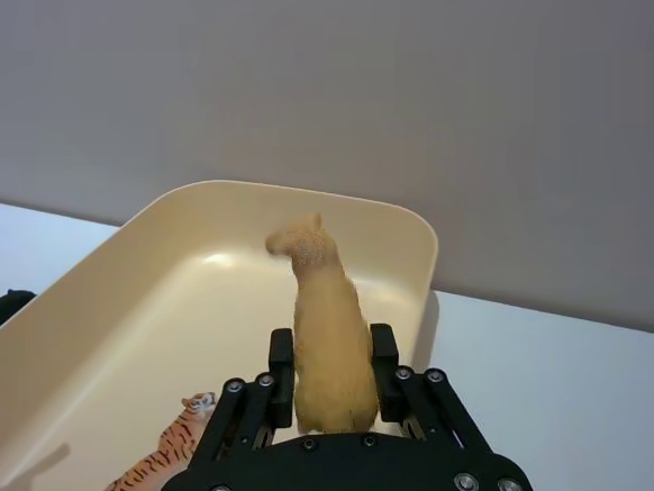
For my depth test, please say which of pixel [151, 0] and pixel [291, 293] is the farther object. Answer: Pixel [291, 293]
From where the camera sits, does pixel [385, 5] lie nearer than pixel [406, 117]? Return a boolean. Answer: True
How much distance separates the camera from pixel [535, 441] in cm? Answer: 28.9 cm
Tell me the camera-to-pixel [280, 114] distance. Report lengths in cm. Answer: 34.5 cm
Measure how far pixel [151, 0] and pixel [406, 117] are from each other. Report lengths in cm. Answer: 20.2 cm
